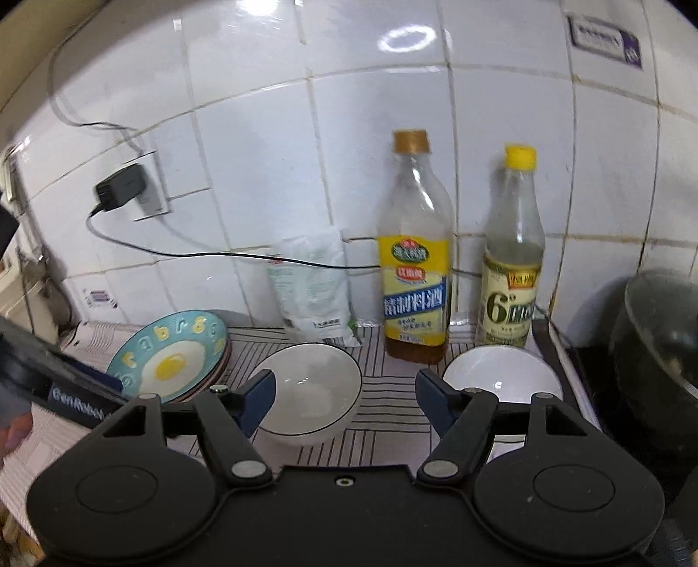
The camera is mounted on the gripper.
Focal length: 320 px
Question: Using depth, how far is the spot at pixel [334, 24] from the smaller white bowl near [501, 374]?
Answer: About 16.5in.

Question: What depth would a depth sensor at the camera report for the smaller white bowl near [501, 374]?
Answer: About 12.2in.

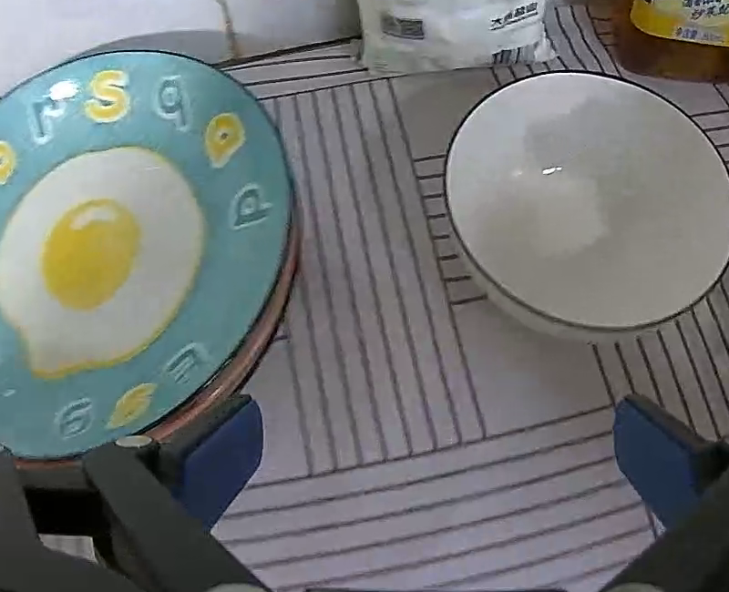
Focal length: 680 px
Question: Using depth, how far is the spot at pixel [351, 80] from the spot at pixel [551, 256]?
Answer: About 5.9in.

Question: What depth would a depth sensor at the camera report for the spot at pixel [87, 209]?
Answer: About 12.3in.

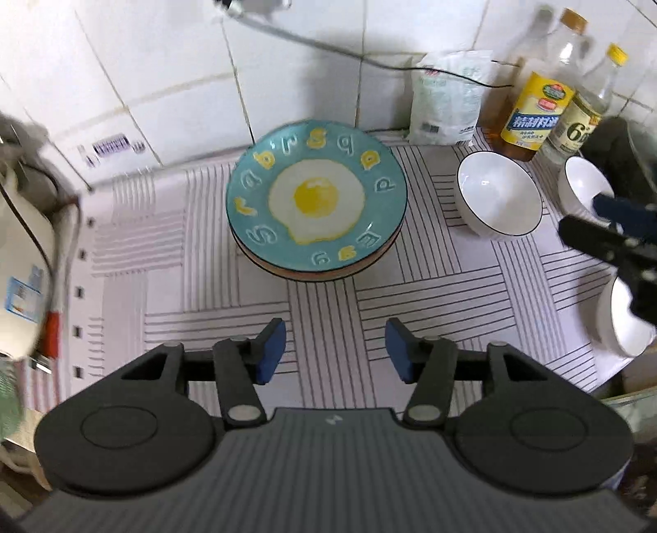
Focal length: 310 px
Question: Using depth, how far is the spot at pixel [443, 314] from the spot at pixel [274, 288]?
Answer: About 7.7in.

Question: What depth would a depth sensor at the camera report for the teal plate near [316, 197]?
Answer: About 14.2in.

